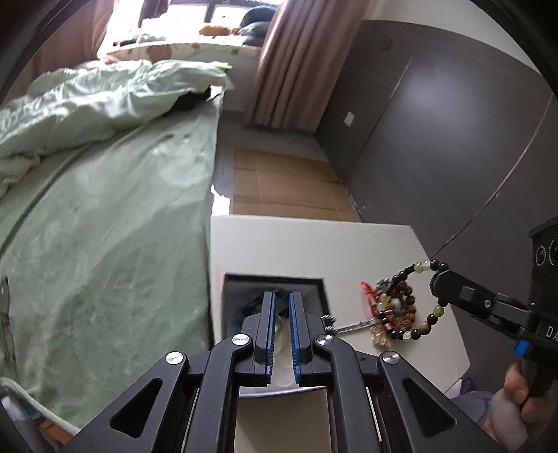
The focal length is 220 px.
How far from the camera would you say the surface at x=196, y=263 is in mm? Just the number. -> 258
What distance is the surface at x=371, y=323 from the camera at in mm? Just the number. -> 267
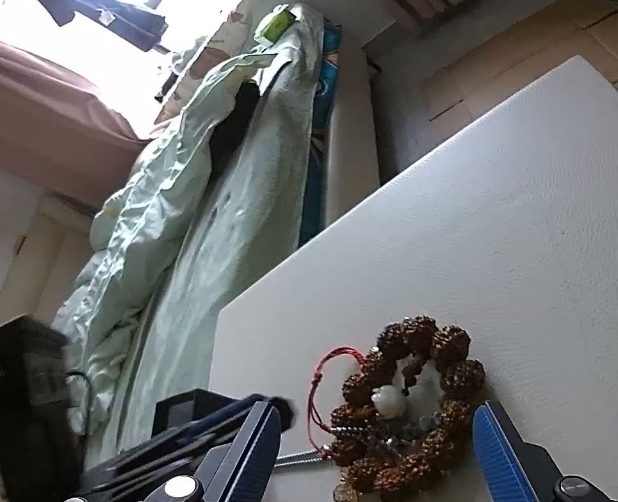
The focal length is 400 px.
How far from the camera would you say the surface at x=170, y=47 is in mm? Just the number. -> 2452
What distance is the surface at x=82, y=334 from the camera at in mm? Just the number. -> 1205
